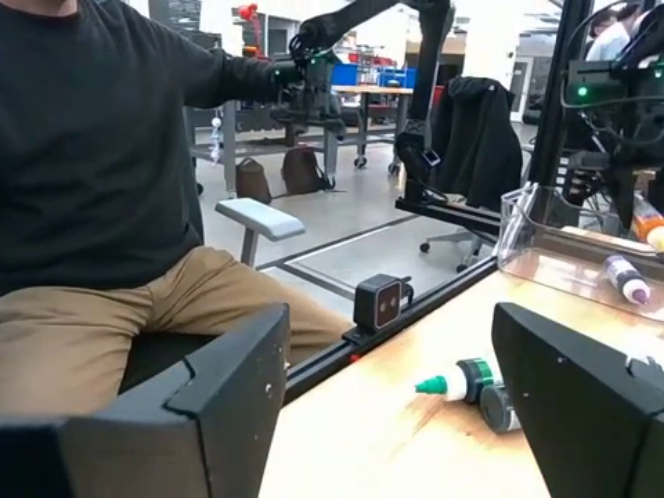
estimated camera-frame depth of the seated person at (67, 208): 66 cm
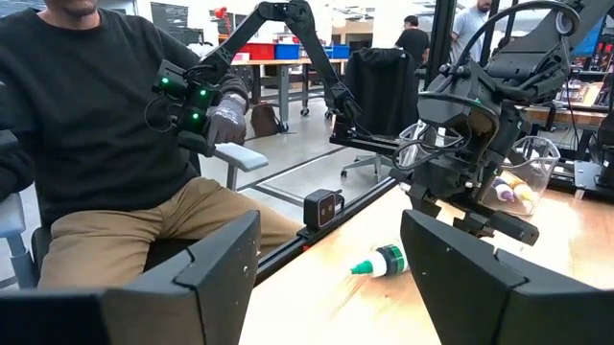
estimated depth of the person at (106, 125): 63 cm
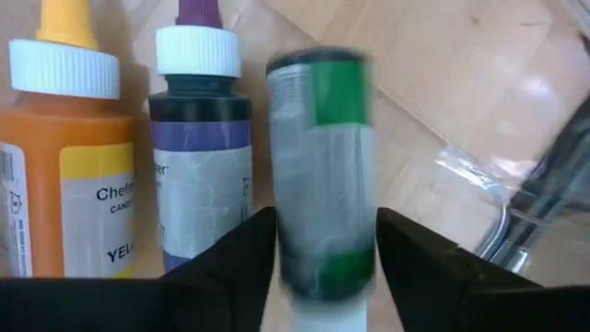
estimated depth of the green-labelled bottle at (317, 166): 9 cm
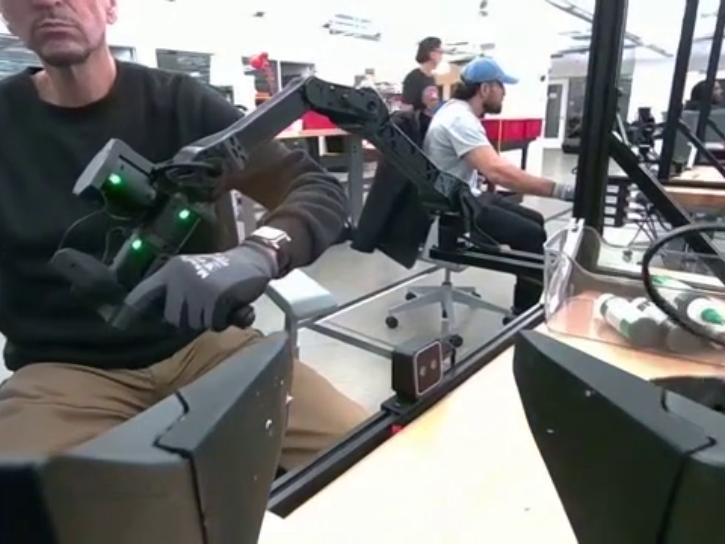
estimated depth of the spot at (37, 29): 54 cm
